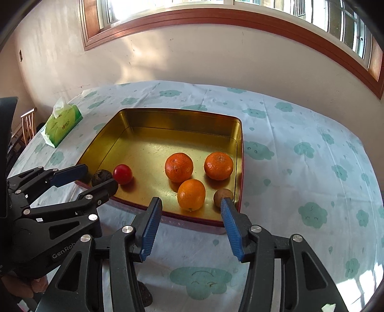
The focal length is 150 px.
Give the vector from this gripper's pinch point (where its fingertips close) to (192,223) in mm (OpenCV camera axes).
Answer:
(0, 40, 47)

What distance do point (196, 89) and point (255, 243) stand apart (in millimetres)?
431

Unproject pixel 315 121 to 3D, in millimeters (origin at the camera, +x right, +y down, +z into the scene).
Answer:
(379, -127, 319)

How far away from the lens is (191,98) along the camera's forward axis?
374 millimetres

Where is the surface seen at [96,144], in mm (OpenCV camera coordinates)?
(-164, -33, 219)

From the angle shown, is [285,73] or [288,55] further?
[285,73]

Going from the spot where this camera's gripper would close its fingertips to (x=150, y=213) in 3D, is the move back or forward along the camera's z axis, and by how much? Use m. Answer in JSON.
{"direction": "back", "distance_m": 0.036}

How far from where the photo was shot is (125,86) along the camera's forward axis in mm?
463

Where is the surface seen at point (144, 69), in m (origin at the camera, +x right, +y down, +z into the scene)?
(-0.216, -0.432, 0.559)

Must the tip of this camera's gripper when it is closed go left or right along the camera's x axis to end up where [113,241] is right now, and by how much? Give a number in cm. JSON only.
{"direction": "left", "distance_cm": 4.2}

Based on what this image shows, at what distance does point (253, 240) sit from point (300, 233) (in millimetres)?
159

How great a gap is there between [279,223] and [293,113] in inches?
13.15

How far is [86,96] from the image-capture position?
482 mm

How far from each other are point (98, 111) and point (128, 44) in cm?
39.2

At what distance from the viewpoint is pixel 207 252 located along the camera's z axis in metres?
0.152

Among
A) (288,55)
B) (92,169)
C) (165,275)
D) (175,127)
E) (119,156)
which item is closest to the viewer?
(165,275)

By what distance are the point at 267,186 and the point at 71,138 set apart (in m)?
0.461

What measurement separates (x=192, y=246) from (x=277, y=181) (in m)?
0.163

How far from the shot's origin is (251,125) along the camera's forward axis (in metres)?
0.294

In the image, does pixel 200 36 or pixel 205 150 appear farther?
pixel 200 36

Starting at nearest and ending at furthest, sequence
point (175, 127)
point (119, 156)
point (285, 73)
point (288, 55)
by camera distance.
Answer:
point (119, 156) → point (175, 127) → point (288, 55) → point (285, 73)

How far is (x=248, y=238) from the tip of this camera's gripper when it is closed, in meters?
0.067

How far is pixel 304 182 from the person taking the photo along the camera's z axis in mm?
200

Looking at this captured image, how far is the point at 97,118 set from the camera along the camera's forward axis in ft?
1.132

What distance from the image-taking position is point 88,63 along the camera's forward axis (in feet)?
1.879

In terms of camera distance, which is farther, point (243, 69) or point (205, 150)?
point (243, 69)

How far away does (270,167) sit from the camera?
22.4cm
